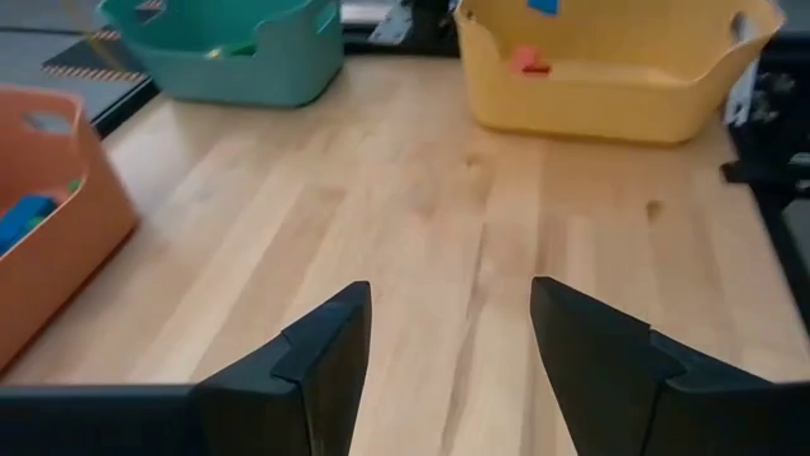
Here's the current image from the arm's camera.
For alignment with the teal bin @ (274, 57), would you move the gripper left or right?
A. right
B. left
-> B
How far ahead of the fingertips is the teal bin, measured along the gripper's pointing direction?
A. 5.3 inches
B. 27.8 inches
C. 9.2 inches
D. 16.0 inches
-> D
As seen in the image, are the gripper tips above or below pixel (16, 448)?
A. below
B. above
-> B
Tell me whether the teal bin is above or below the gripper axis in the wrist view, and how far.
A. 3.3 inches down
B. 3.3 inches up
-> B
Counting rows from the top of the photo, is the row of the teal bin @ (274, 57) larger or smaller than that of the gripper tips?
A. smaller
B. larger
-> A
